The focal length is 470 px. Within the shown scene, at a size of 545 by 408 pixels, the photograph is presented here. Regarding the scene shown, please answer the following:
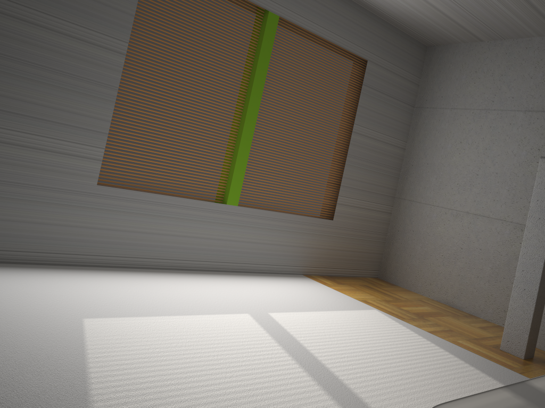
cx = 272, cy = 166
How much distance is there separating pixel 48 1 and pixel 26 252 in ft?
6.05

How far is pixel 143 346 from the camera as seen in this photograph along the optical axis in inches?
99.5

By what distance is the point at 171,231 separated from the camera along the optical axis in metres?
4.22

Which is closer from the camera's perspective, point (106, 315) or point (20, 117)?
point (106, 315)

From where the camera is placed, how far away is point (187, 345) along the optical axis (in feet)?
8.75

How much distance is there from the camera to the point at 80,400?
1891mm

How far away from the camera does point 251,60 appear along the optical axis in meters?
4.67

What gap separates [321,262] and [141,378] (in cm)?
352

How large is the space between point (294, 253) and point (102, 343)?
2.97m

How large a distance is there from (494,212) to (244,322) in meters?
3.31

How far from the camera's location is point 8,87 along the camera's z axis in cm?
329

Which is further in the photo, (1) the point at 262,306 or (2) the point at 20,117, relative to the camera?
(1) the point at 262,306

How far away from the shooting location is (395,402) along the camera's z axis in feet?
8.24

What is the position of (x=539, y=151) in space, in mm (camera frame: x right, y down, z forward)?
(2806, -155, 4945)

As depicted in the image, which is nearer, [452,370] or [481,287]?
[452,370]

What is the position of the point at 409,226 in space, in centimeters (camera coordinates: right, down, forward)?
(174, 76, 597)

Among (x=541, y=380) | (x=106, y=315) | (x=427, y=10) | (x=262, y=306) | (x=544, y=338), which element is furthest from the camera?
(x=427, y=10)

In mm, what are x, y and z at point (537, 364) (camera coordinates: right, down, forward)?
(2156, 1610, 3824)

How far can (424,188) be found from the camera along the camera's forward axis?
5.90 metres

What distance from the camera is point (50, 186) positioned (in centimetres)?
355

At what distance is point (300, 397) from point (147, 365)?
771mm

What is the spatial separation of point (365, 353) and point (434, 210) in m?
2.98

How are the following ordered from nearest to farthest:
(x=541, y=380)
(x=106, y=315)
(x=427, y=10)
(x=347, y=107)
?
(x=541, y=380) → (x=106, y=315) → (x=427, y=10) → (x=347, y=107)
